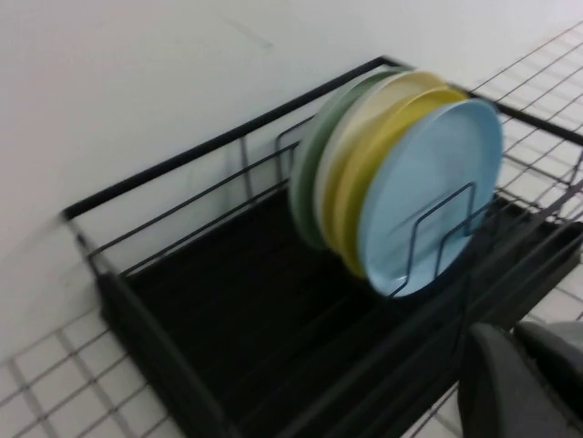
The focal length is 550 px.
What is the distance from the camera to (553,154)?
738mm

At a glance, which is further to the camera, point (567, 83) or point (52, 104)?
point (567, 83)

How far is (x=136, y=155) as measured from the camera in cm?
54.5

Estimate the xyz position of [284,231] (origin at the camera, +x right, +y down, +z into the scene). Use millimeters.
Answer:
(-11, 8, 670)

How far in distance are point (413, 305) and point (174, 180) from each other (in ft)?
0.920

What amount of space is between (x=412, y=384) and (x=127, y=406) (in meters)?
0.266

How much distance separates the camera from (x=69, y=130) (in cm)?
49.1

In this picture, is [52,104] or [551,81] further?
[551,81]

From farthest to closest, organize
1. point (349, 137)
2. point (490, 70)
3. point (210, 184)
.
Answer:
point (490, 70) > point (210, 184) > point (349, 137)

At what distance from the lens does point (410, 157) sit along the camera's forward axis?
1.551 ft

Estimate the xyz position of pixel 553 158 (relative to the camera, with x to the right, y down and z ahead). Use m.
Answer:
(0.340, -0.087, 0.731)

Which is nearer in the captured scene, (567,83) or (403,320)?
(403,320)

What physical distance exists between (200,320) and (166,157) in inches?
6.75

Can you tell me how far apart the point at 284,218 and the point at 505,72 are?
464 mm

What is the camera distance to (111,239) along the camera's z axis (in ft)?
1.874

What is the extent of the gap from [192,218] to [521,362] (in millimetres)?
566

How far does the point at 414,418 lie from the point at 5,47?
0.442 meters

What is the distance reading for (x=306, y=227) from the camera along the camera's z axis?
53.0cm

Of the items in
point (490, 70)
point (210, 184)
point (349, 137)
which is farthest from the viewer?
point (490, 70)

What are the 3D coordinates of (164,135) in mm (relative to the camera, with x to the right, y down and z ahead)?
(-128, -89, 551)

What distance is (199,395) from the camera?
14.07 inches

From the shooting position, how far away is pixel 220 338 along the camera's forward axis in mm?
554

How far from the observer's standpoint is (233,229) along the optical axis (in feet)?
2.228
